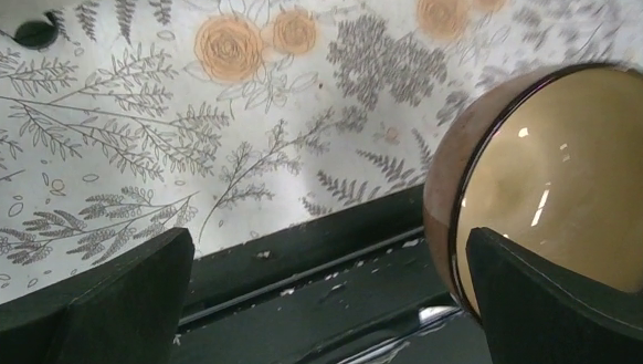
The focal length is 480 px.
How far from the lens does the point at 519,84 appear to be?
184 mm

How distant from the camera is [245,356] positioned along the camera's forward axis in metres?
0.296

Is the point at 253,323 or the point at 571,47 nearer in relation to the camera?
the point at 253,323

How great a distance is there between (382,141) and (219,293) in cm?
14.1

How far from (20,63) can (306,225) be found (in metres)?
0.181

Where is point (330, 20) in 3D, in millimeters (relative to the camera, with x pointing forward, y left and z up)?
(297, -6, 102)

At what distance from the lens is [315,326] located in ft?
1.010

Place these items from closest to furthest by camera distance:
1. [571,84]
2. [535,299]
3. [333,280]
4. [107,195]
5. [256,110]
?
[535,299] → [571,84] → [107,195] → [256,110] → [333,280]

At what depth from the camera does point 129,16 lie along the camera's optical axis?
26.4 cm

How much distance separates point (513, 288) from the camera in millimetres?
111

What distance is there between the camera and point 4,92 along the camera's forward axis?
0.250 metres

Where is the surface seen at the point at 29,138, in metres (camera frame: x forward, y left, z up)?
(0.255, 0.154, 0.023)

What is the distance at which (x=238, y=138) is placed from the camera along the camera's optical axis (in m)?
0.286

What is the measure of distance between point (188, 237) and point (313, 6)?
0.195m

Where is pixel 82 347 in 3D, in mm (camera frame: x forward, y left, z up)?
(86, 42, -29)

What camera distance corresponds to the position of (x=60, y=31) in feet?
0.837

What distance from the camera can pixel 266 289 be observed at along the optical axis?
300 mm

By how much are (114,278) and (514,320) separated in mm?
90

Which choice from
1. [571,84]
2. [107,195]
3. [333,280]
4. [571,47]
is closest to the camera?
[571,84]

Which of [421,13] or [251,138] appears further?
[421,13]

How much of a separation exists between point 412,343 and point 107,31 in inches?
10.68

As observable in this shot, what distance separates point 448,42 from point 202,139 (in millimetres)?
177

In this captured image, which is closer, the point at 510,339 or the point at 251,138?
the point at 510,339
